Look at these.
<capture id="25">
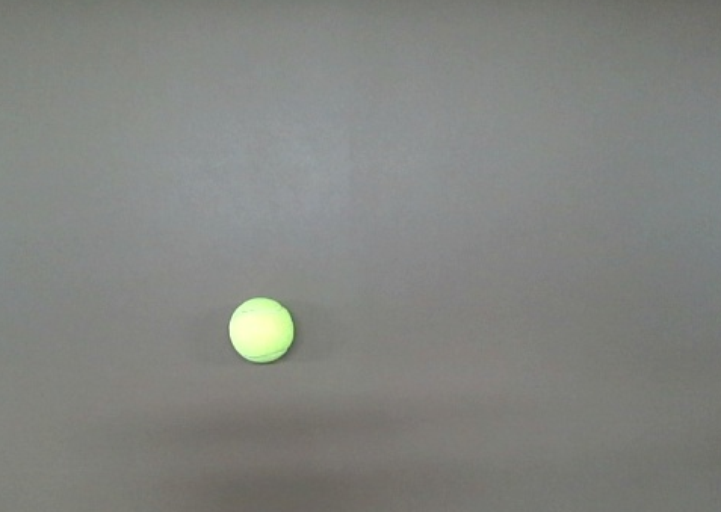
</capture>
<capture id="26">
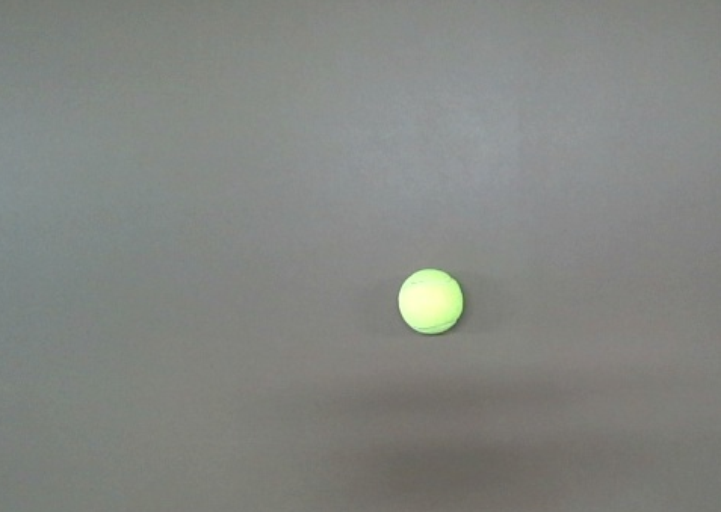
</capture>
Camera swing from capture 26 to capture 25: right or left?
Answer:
right
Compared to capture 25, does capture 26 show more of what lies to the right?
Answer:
no
